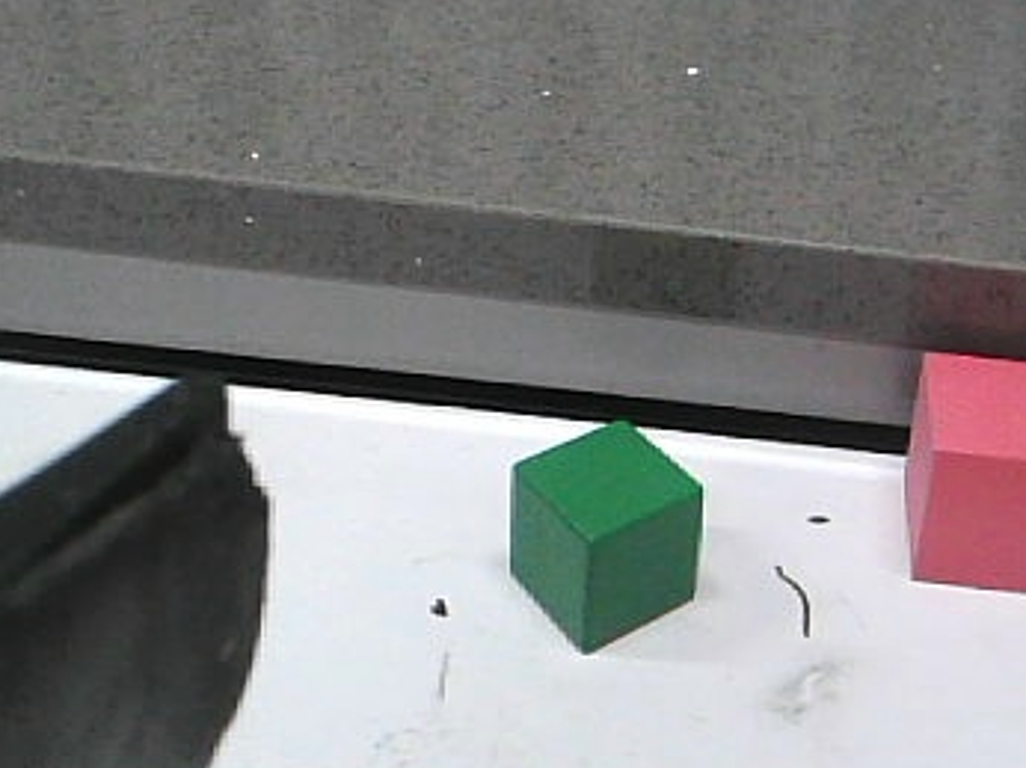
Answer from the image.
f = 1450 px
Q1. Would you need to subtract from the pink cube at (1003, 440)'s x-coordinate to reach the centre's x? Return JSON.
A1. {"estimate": "yes"}

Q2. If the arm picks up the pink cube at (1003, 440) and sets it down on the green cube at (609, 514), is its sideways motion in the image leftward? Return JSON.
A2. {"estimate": "yes"}

